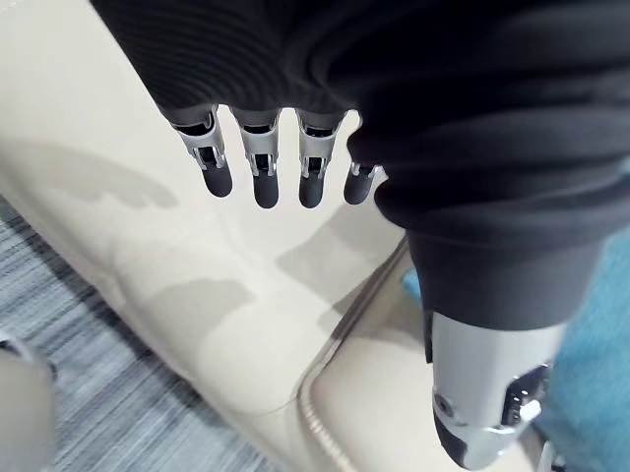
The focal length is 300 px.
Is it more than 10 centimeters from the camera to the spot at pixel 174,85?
No

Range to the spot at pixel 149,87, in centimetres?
8.3 centimeters

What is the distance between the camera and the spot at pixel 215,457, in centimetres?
63.0 centimeters

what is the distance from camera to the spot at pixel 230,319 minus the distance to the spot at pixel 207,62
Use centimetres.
18.3 centimeters

